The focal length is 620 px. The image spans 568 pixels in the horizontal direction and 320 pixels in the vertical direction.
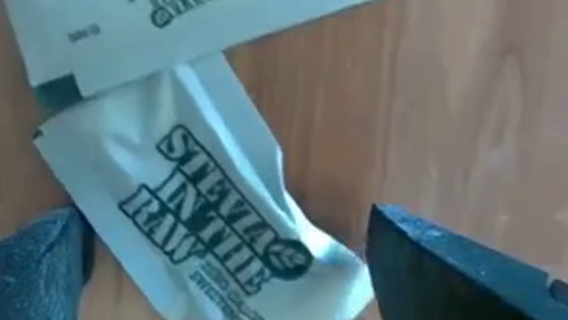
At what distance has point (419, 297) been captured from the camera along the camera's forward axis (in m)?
0.094

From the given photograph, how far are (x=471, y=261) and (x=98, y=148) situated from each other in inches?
2.22

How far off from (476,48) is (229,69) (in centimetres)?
4.1

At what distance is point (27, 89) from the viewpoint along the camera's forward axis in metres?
0.095

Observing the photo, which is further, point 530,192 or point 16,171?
point 530,192

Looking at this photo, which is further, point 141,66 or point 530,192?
point 530,192

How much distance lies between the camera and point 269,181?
103 millimetres

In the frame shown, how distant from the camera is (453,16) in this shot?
0.106 m

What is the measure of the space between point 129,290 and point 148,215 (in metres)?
0.016

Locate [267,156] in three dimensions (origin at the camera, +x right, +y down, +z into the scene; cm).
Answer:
(-0.3, -0.1, 10.3)

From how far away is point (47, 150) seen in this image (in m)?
0.096

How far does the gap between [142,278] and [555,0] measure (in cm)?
8.2

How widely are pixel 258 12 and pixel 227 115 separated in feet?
0.056

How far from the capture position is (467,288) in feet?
0.270

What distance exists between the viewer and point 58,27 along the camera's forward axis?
0.298ft

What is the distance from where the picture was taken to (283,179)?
107 mm

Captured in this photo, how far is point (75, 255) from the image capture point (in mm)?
98

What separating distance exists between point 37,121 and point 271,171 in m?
0.039

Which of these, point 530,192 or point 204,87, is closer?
point 204,87

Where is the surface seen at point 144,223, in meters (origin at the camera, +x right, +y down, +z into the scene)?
(-0.023, 0.010, 0.101)

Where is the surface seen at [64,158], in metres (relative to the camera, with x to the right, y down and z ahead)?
(-0.036, 0.000, 0.097)
